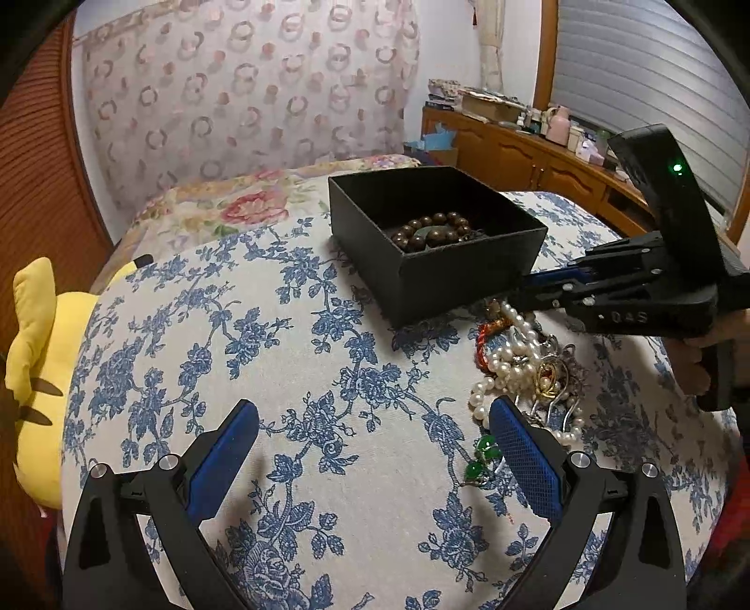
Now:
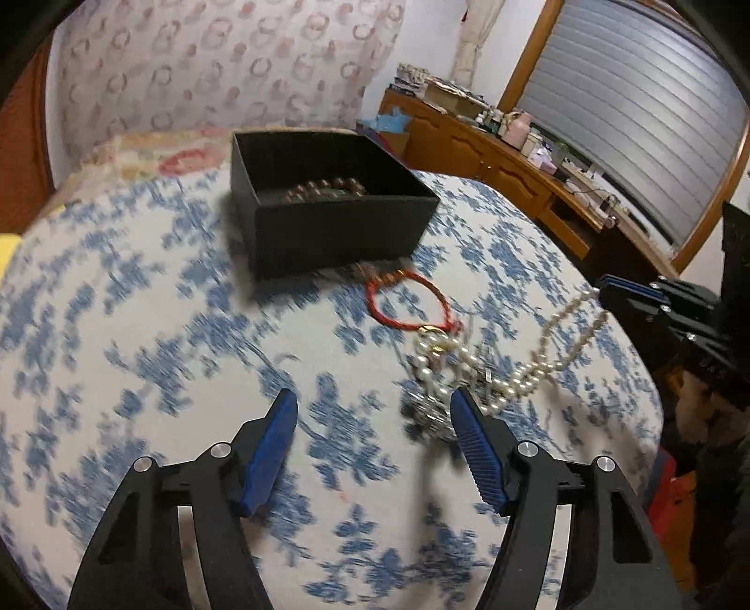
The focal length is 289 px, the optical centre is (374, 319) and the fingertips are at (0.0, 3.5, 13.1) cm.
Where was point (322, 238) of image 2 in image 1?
[457, 280]
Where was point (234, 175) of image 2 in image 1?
[338, 220]
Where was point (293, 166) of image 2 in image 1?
[397, 206]
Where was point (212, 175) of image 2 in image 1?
[306, 221]
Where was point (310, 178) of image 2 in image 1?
[412, 216]
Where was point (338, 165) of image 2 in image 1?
[435, 200]
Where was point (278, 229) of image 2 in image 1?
[422, 276]
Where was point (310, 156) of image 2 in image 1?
[408, 194]
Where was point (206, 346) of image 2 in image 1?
[361, 400]
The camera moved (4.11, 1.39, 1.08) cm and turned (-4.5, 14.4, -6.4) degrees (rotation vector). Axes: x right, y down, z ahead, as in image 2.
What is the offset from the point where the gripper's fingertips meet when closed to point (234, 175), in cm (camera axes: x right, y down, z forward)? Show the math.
In image 1: (338, 220)
Lens distortion: too large to triangulate
Estimated depth ≈ 18.4 cm
Right of the camera ≈ -10.8 cm
Down from the camera ≈ -11.1 cm
Offset = (right, down, depth) − fingertips = (-10.8, -11.1, 18.4) − (0.0, 3.5, 13.1) = (-10.8, -14.6, 5.3) cm
Between the fingers? no
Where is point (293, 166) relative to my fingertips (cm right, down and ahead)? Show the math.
In image 1: (397, 206)
Lens distortion: too large to triangulate
Estimated depth ≈ 22.9 cm
Right of the camera ≈ -7.4 cm
Down from the camera ≈ -13.9 cm
Offset = (right, down, depth) − fingertips = (-7.4, -13.9, 22.9) − (0.0, 3.5, 13.1) = (-7.4, -17.4, 9.8) cm
Between the fingers? no
